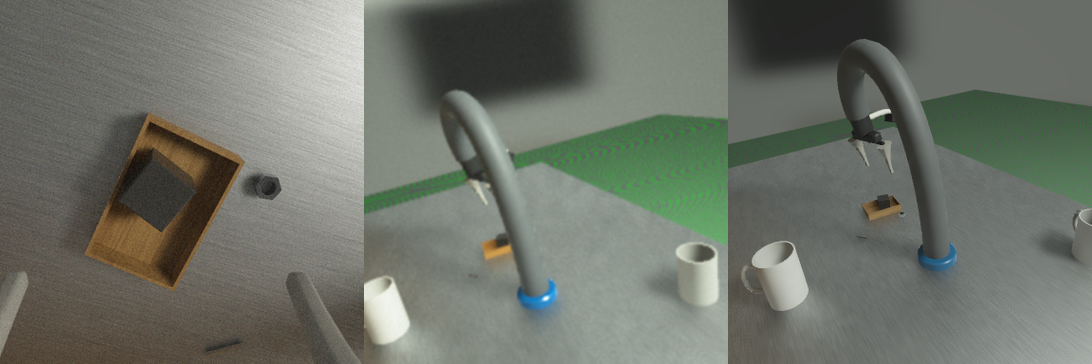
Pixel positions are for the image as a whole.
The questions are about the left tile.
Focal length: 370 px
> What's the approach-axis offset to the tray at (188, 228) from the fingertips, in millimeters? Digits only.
113
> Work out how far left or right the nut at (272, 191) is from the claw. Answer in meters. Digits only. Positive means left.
-0.077
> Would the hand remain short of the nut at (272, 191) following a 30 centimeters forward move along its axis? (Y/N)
N
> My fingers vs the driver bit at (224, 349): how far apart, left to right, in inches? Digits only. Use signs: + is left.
-2.0
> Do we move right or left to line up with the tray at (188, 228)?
right
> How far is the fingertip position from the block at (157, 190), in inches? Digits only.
3.7
